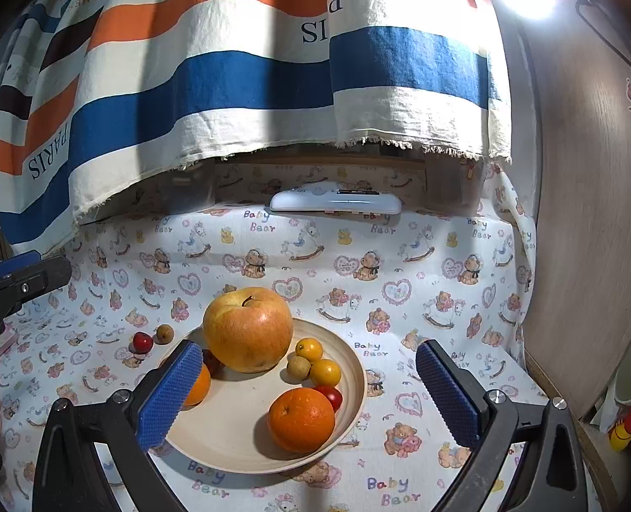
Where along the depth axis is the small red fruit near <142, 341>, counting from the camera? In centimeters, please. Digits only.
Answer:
23.5
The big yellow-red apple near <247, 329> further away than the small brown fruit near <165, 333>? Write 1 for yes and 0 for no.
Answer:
0
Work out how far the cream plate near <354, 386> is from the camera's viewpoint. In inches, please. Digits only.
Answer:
7.9
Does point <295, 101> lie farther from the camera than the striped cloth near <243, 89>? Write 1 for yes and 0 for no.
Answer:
1
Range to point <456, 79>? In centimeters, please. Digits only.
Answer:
16.3
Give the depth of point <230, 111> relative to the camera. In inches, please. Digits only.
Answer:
8.0
